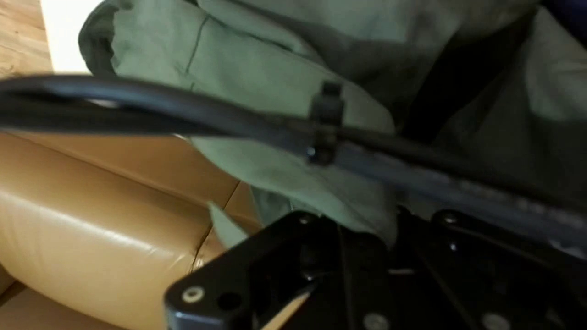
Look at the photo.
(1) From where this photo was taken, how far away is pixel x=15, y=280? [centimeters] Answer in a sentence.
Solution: The range from the camera to pixel x=15, y=280 is 102.6 centimeters.
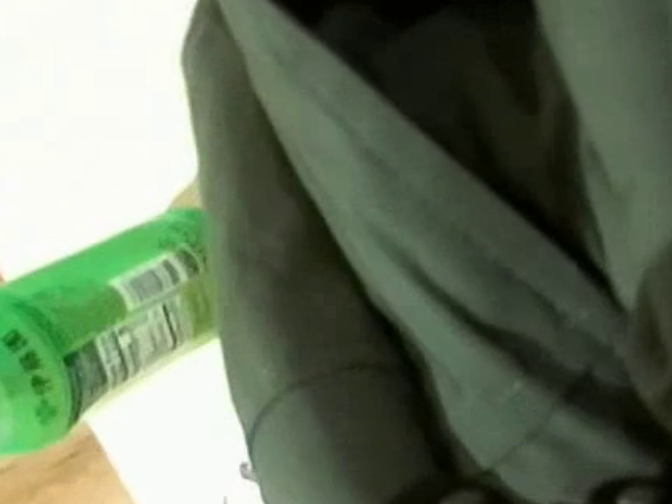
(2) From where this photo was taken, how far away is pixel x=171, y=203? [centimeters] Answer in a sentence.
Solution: The range from the camera to pixel x=171, y=203 is 60.3 centimeters.
